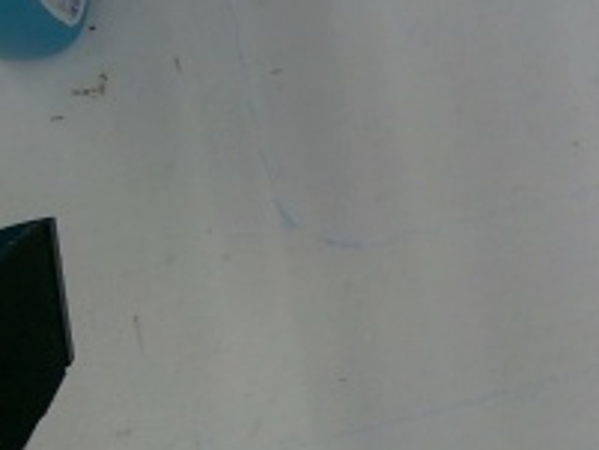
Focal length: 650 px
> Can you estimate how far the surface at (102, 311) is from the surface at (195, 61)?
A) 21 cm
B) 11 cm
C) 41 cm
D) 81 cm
B
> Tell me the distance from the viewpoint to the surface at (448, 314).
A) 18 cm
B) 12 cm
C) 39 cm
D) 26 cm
D
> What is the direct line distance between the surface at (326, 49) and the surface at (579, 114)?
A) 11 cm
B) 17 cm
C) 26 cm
A
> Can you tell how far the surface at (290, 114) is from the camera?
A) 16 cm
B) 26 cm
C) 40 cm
B
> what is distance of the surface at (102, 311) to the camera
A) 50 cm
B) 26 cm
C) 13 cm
B
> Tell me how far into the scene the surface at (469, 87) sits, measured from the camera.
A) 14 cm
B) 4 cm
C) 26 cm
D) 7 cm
C
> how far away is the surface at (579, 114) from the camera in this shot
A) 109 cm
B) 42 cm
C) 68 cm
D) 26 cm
D
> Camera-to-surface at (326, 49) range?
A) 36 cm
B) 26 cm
B
